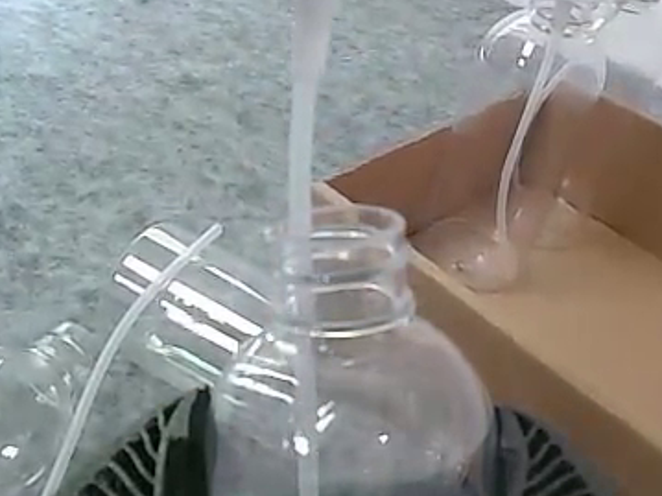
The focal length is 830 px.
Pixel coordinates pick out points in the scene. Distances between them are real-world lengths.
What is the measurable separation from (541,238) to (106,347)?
7.04 inches

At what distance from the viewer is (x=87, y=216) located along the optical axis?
0.298 metres

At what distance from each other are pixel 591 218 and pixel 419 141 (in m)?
0.100

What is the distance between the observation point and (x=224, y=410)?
0.410 ft

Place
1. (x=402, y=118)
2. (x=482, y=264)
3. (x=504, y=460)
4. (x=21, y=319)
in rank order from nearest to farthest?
(x=504, y=460), (x=21, y=319), (x=482, y=264), (x=402, y=118)

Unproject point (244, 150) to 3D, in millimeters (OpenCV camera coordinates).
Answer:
(-36, -41, 346)

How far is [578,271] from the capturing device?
0.324m

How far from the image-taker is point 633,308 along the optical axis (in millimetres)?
314

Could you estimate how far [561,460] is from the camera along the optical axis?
11.0 centimetres

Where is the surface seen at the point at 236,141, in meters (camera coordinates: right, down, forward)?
(-0.039, -0.045, 0.350)

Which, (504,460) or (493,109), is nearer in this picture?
(504,460)

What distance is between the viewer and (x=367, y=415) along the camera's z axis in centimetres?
11.8

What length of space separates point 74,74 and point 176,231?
110mm

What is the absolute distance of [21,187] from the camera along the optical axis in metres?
0.304

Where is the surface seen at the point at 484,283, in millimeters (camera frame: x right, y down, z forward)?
(57, 13, 308)

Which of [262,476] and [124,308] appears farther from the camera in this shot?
[124,308]

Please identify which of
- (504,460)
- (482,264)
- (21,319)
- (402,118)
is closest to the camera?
(504,460)

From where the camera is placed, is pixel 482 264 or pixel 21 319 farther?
pixel 482 264

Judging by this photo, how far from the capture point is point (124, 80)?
14.56 inches

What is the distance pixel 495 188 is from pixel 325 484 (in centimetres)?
24.7

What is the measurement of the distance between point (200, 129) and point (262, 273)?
9.0cm

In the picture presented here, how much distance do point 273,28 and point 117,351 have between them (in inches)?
9.07

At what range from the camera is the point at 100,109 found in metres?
0.349
